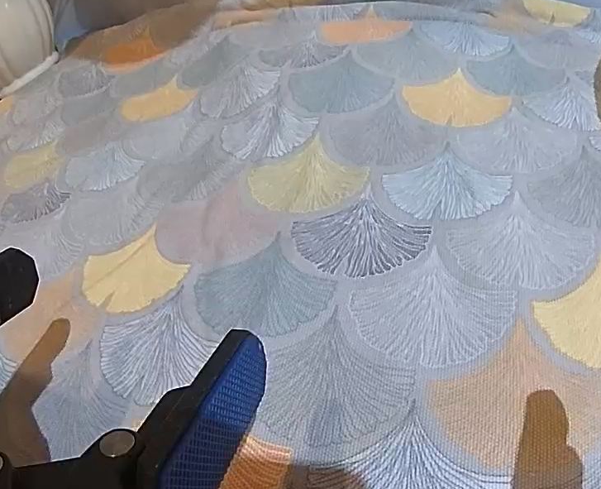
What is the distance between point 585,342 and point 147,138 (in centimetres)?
24.7

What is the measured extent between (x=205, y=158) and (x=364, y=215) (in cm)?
9.7

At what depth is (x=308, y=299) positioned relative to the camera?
18.3 cm

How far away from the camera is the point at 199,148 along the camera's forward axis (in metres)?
0.265

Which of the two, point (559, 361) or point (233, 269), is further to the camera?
point (233, 269)

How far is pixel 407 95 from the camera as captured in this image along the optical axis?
252mm

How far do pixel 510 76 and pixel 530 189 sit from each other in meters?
0.094

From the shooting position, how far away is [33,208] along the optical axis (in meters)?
0.260

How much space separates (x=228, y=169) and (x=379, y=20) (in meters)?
0.145

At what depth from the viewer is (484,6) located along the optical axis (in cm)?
29.9

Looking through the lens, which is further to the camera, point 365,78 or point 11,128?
point 11,128

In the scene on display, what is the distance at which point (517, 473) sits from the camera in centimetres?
12.3

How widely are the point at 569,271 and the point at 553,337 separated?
3.0cm

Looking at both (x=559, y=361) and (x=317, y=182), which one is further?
(x=317, y=182)

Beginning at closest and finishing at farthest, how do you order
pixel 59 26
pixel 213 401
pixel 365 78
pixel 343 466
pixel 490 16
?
1. pixel 213 401
2. pixel 343 466
3. pixel 365 78
4. pixel 490 16
5. pixel 59 26

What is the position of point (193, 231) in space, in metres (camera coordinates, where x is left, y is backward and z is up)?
(0.048, -0.222, 0.005)

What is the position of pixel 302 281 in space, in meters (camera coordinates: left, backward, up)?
(0.000, -0.190, -0.014)

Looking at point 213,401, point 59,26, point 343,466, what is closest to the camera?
point 213,401

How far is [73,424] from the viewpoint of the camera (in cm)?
16.5

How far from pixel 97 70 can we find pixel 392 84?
0.247 metres

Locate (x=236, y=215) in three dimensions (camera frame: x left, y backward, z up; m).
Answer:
(0.029, -0.223, 0.012)

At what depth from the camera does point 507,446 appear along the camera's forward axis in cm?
12.9

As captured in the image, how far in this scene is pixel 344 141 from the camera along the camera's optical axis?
0.240 m
